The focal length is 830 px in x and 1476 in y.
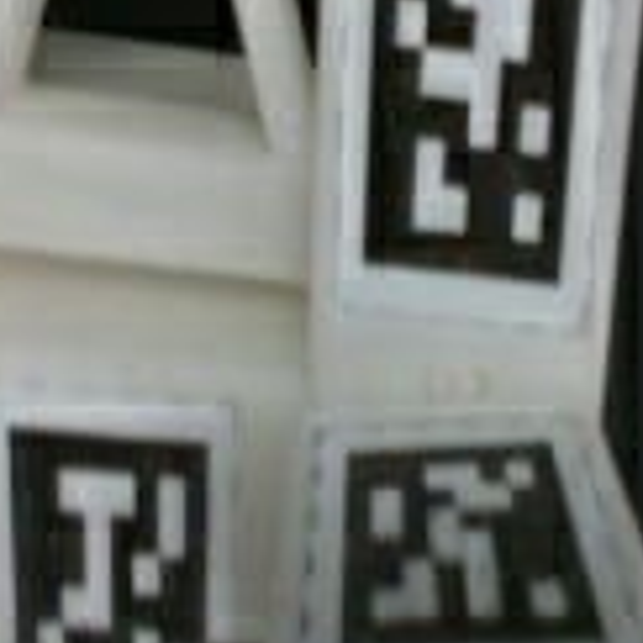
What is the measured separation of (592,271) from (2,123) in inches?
2.27

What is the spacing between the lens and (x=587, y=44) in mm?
70

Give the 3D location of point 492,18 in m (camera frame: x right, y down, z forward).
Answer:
(0.015, -0.015, 0.072)

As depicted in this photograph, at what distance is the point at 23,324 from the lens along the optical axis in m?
0.08

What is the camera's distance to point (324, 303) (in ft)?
0.26

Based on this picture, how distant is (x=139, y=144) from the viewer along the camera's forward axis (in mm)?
85

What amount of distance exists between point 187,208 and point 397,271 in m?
0.02

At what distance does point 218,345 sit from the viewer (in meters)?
0.08

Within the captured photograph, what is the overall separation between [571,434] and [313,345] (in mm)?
25

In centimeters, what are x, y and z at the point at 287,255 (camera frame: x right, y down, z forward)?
(-0.4, -0.4, 8.6)

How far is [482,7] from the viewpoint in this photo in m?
0.07

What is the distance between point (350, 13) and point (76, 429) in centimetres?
3.5

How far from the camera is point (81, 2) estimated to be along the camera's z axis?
0.17m

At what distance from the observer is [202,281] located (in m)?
0.09

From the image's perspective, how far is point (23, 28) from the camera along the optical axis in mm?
87

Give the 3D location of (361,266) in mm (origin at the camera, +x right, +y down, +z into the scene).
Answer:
(4, -3, 78)
